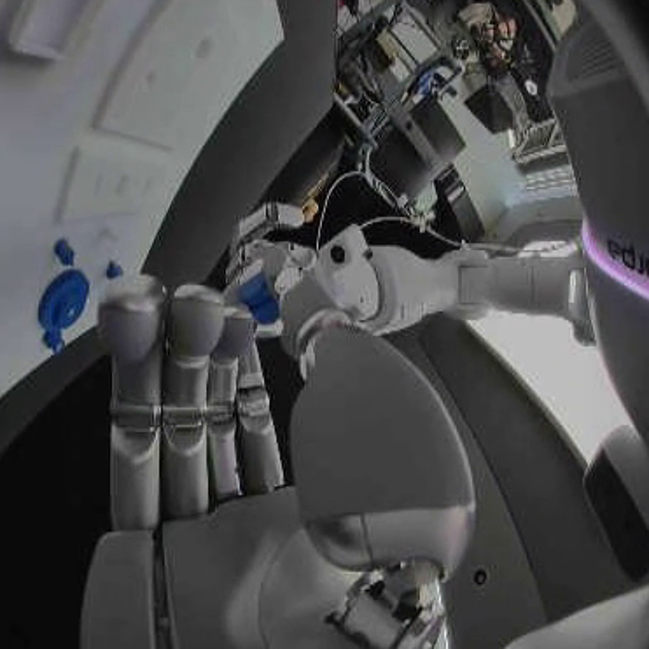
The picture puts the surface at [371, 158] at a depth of 1.199 m.
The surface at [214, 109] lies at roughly 0.203 m from the camera.
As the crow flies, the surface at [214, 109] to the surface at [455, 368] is 2.259 m.
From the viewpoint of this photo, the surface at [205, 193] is 0.334 m away.
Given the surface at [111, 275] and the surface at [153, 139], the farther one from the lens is the surface at [111, 275].
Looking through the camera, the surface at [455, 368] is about 1.980 m away.
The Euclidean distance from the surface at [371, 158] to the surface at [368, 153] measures 0.172 m.
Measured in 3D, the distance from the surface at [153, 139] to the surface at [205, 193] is 0.195 m.
